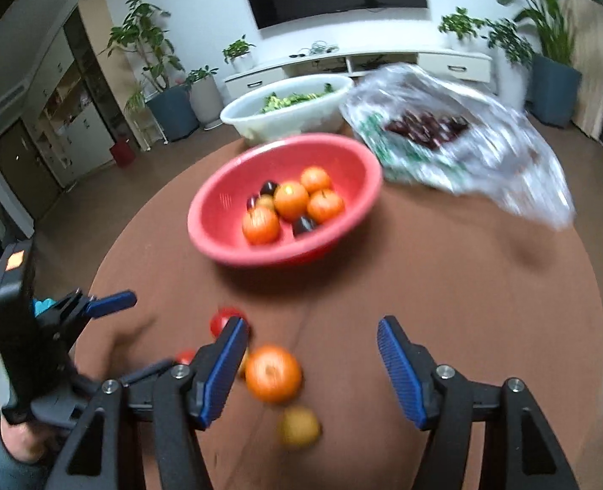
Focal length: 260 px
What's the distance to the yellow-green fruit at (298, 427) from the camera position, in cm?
The camera is 12.9 cm from the yellow-green fruit at (298, 427).
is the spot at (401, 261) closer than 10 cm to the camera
no
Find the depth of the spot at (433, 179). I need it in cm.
I'd estimate 22.4 cm.
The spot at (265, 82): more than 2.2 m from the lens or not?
no
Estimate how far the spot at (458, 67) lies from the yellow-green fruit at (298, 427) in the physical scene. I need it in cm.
Looks like 197.6 cm.
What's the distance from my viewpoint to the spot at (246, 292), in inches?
9.3 in from the camera.
